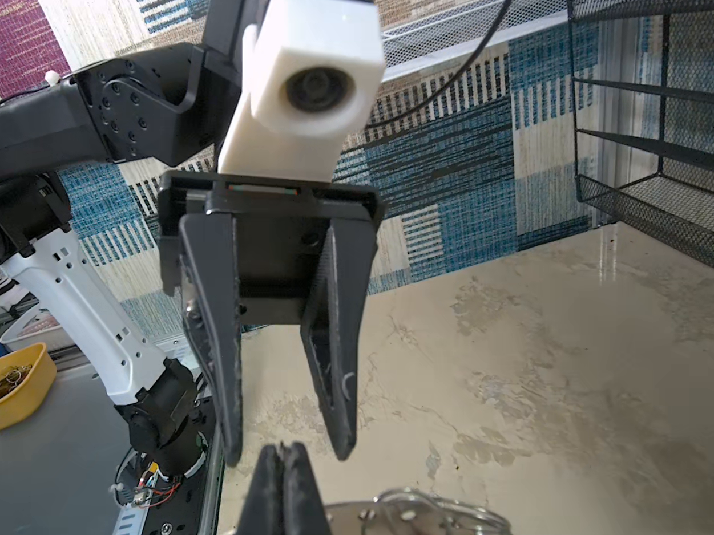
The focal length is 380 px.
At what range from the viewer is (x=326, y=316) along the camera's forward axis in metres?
0.167

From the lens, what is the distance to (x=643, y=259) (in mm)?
672

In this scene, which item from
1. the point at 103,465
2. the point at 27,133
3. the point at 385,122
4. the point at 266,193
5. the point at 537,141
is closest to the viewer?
the point at 266,193

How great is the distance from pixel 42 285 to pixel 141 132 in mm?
244

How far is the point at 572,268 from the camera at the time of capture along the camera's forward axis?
68.8 cm

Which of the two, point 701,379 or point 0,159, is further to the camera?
point 701,379

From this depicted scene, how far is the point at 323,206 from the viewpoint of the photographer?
0.171 m

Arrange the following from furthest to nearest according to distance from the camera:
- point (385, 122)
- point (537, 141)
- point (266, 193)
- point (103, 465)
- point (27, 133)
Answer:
point (537, 141) → point (385, 122) → point (103, 465) → point (27, 133) → point (266, 193)

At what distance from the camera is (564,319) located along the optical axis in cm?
60.1

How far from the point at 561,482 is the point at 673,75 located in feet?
1.764

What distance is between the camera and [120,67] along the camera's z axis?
20.5 cm

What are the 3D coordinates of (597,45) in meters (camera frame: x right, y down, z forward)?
(0.370, -0.331, 0.683)

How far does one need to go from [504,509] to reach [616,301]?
1.109 feet

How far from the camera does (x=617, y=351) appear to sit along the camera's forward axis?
54.2 centimetres

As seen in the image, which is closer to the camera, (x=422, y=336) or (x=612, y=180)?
(x=422, y=336)

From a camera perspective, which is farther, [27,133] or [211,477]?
[211,477]

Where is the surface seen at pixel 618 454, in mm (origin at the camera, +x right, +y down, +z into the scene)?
(246, 169, 439)

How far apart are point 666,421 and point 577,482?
115 mm

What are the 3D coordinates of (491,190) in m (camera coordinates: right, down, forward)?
(0.237, -0.135, 0.767)

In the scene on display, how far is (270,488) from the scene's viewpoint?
7.7 cm

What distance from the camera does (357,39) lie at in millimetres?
101

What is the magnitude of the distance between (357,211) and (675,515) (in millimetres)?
403

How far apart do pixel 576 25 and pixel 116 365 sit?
802 mm
